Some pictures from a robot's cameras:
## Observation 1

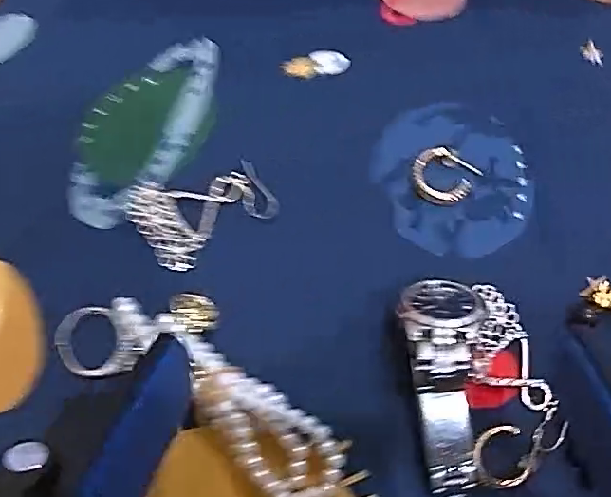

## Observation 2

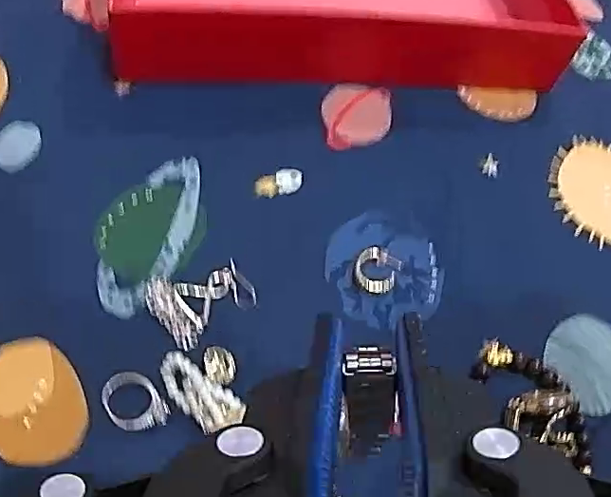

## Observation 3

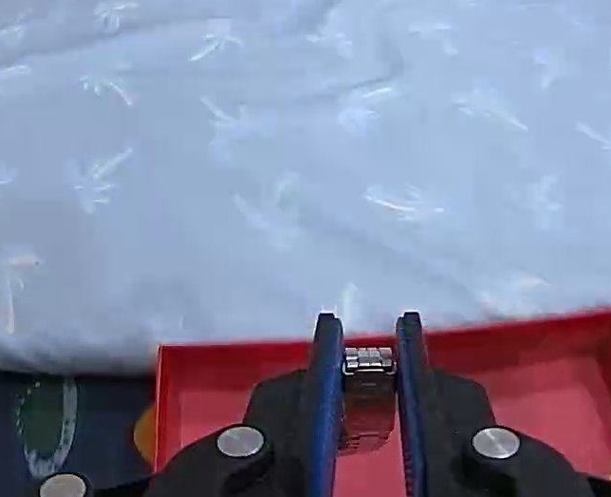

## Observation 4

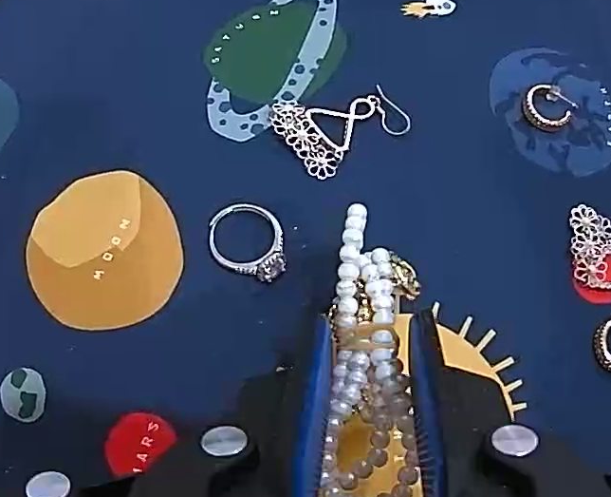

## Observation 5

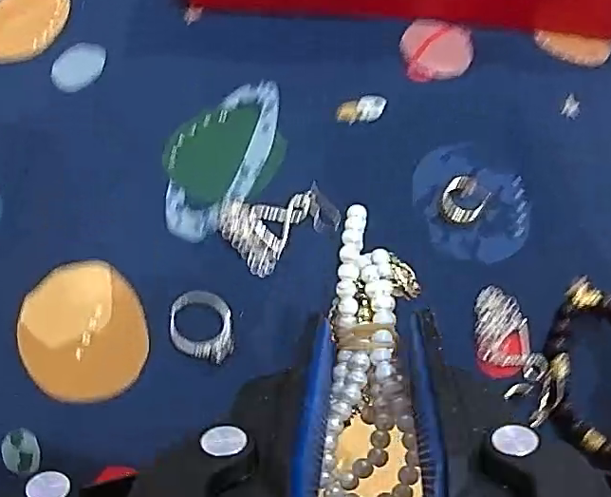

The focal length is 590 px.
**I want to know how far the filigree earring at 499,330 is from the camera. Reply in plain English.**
Its depth is about 20.3 cm.

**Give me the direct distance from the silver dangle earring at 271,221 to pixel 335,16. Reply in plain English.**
About 11.4 cm, straight-line.

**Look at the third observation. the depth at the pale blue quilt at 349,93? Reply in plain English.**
Its depth is about 37.9 cm.

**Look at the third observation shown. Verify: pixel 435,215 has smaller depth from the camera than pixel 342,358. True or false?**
false

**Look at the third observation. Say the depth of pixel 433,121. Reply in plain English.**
Its depth is about 36.6 cm.

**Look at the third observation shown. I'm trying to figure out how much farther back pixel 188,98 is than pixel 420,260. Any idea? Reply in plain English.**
Something like 6.7 cm.

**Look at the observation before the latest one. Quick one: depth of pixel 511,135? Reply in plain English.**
Roughly 17.9 cm from the viewpoint.

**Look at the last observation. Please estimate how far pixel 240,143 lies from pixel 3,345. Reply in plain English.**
Best guess: 11.8 cm.

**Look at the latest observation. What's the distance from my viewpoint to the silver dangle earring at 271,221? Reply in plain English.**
21.2 cm, roughly.

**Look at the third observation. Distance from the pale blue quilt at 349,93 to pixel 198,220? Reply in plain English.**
14.2 cm or so.

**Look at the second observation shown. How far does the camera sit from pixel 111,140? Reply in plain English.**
The camera is 25.4 cm from pixel 111,140.

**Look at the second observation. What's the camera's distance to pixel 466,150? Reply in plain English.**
27.9 cm or so.

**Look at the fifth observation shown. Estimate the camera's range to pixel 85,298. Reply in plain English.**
About 19.1 cm.

